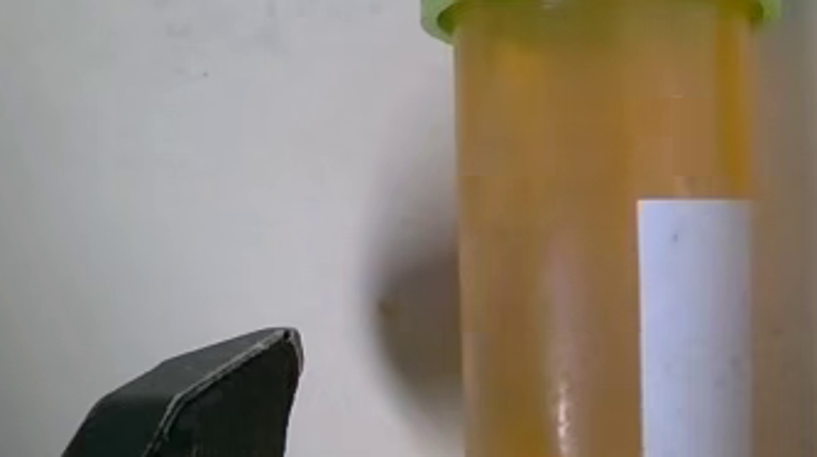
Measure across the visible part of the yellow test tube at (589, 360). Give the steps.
Actual span ≈ 2.7 cm
Opposite edges: (463, 360), (749, 360)
Apparent span = 749 − 463 = 286 px
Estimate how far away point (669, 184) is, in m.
0.084
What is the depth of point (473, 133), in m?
0.088
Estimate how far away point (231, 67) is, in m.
0.121
